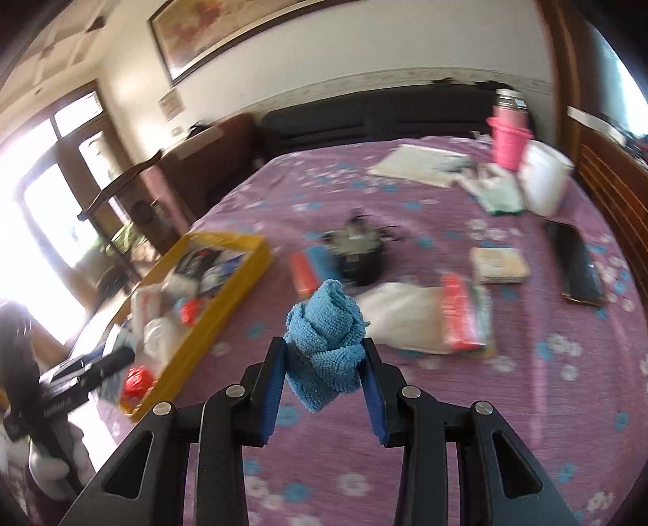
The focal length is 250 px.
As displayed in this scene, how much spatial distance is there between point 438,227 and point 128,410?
0.490 meters

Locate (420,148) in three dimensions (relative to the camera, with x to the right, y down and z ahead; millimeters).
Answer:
(255, -330, 530)

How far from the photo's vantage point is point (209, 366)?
271mm

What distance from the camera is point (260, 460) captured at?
7.14 inches

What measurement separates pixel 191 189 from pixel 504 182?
1.519 m

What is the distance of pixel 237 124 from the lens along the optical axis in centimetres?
153.3

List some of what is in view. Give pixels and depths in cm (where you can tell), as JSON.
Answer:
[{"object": "phone", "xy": [577, 263]}, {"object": "blue cloth", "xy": [324, 336], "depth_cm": 11.3}]

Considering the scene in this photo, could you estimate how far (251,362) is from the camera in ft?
0.862

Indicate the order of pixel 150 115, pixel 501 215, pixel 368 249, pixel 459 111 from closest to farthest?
pixel 368 249 → pixel 501 215 → pixel 459 111 → pixel 150 115

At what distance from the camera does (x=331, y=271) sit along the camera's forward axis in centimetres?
30.5

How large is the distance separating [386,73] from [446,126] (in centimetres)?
54.8

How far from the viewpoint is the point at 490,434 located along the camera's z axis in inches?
1.90

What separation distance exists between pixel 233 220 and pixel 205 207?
1121mm

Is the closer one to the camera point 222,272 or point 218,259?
point 222,272

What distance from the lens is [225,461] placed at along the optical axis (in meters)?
0.045

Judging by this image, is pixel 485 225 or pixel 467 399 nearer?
pixel 467 399

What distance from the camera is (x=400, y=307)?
23.1 cm

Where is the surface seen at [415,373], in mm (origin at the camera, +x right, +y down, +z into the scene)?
(88, 87, 206)
